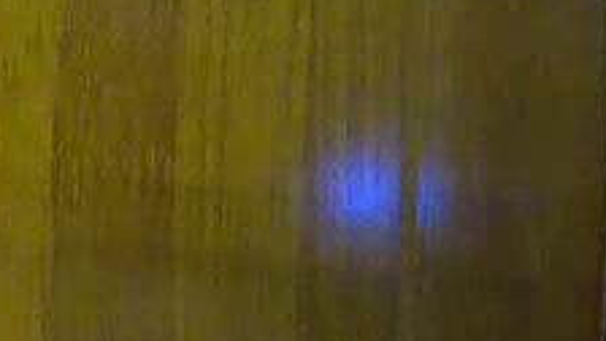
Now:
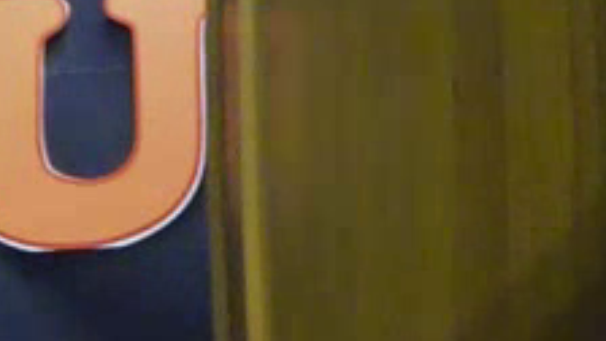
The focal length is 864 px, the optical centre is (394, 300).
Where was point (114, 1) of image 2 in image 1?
out of view
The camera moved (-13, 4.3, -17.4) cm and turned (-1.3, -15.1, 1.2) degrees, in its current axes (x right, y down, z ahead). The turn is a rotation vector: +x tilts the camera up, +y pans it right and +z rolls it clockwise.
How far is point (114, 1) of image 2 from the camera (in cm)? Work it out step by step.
Same point in image 1: out of view, so can't triangulate
Estimated depth ≈ 73.5 cm
